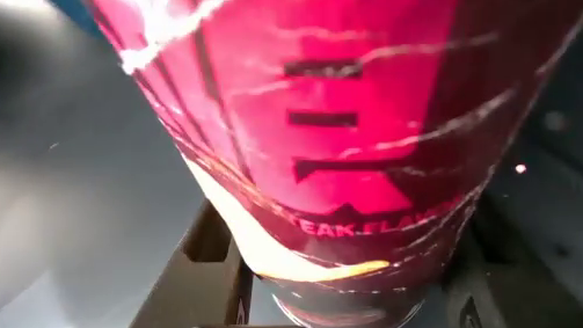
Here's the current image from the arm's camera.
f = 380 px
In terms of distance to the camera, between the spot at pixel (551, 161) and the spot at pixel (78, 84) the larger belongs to the spot at pixel (78, 84).
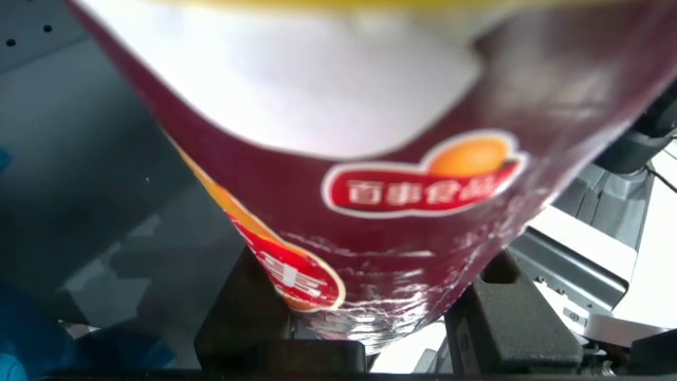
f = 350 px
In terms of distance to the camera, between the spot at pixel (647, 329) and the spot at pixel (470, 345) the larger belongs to the spot at pixel (647, 329).
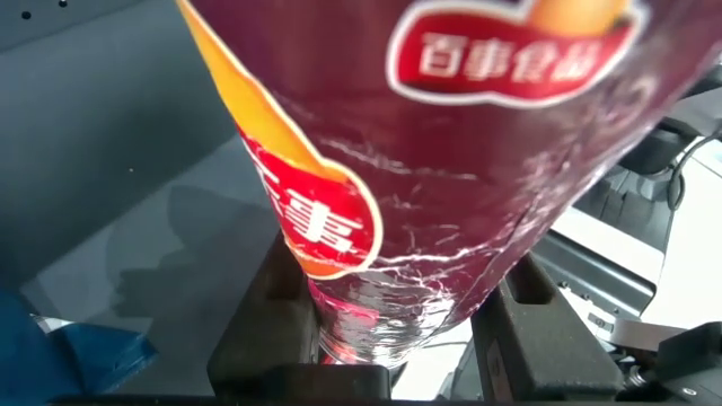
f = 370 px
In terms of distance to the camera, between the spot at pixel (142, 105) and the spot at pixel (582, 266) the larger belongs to the spot at pixel (582, 266).
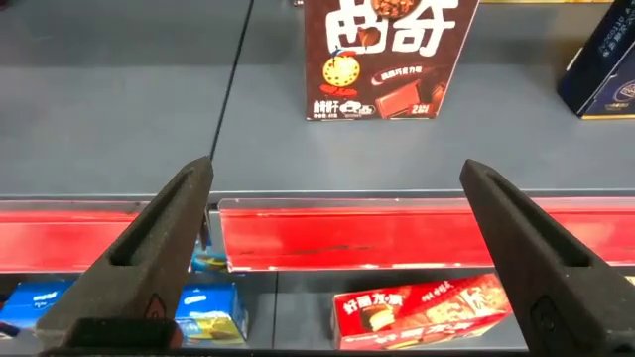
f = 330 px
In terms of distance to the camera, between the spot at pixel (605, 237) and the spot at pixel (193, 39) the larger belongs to the spot at pixel (193, 39).
